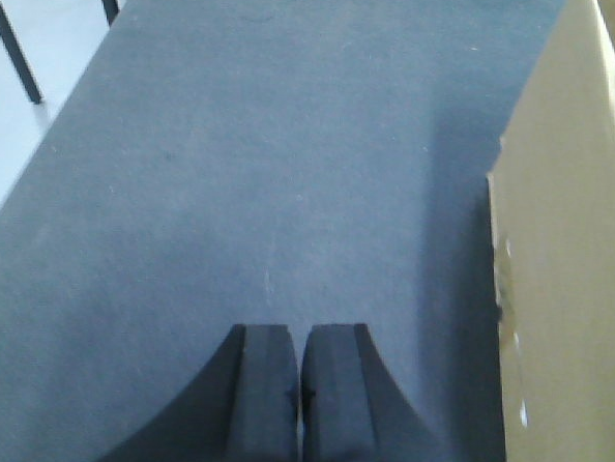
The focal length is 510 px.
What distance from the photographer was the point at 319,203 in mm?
458

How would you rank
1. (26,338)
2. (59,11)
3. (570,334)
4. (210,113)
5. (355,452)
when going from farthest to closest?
(59,11), (210,113), (26,338), (570,334), (355,452)

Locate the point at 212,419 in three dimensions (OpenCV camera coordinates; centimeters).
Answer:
(-1.4, 2.8, 7.7)

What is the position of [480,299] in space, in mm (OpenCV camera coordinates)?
(136, 54, 410)

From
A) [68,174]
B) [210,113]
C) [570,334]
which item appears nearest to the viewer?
[570,334]

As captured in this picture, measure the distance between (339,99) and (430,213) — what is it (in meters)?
0.168

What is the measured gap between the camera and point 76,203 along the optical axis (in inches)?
17.55

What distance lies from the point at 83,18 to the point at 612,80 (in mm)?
1989

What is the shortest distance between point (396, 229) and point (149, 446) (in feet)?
1.278

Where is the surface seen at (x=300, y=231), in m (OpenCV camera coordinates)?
(-0.006, 0.000, 0.439)

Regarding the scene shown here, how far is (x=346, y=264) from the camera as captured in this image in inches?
16.61

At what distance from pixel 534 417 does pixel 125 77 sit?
496mm

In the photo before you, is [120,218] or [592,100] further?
[120,218]

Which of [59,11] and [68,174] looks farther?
[59,11]

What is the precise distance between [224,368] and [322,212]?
365 millimetres

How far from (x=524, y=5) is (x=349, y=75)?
282 mm

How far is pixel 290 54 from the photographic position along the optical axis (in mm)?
587

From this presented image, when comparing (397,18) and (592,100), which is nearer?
(592,100)

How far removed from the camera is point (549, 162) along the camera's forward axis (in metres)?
0.331

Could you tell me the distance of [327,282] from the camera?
411 mm

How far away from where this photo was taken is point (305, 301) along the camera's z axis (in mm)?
400

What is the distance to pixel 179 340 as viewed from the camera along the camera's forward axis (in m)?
0.376

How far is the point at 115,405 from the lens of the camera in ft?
1.139
